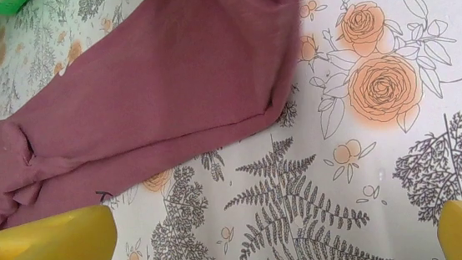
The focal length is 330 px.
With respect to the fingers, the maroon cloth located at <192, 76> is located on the left.
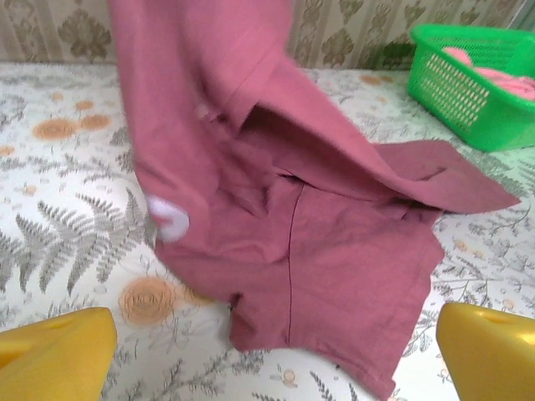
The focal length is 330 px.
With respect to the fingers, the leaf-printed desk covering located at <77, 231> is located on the left.
